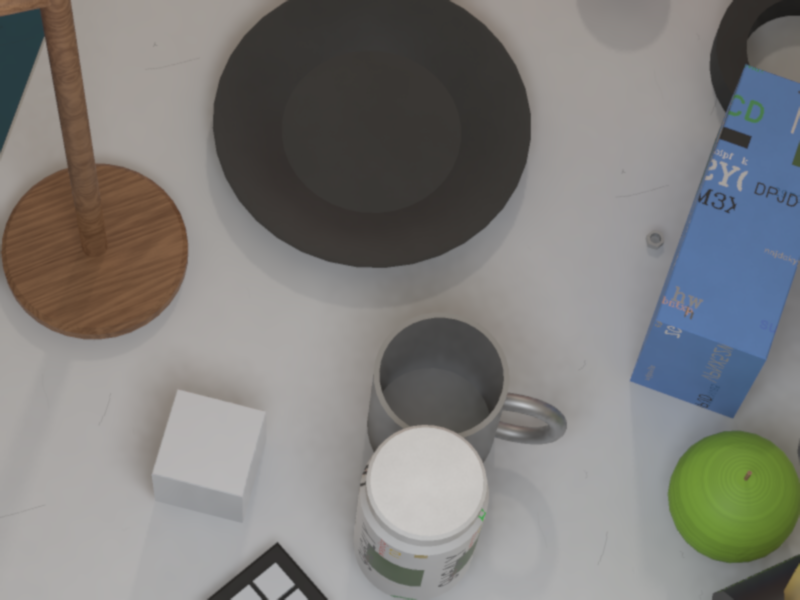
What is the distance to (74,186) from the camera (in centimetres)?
128.9

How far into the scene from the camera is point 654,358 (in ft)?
4.390

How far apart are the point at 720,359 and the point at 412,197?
0.716ft

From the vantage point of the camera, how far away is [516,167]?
140.9cm

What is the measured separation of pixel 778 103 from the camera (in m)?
1.342

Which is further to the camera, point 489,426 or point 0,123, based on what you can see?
point 0,123

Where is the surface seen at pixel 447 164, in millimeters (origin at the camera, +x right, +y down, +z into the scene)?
(28, -80, 1422)

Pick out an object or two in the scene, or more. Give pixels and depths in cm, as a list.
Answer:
- plate (372,128): 142.8 cm
- mug (451,386): 137.1 cm

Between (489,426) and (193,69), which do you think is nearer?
(489,426)

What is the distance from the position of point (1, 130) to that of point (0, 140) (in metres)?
0.011

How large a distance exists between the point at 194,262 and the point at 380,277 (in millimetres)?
108

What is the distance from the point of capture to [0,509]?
1.334 metres

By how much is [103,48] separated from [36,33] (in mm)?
968

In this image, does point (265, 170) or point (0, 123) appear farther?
point (0, 123)

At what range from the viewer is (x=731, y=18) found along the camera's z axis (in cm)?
144.6

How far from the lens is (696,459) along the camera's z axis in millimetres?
1307

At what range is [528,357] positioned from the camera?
4.540 ft

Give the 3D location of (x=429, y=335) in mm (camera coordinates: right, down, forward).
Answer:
(16, 20, 1324)
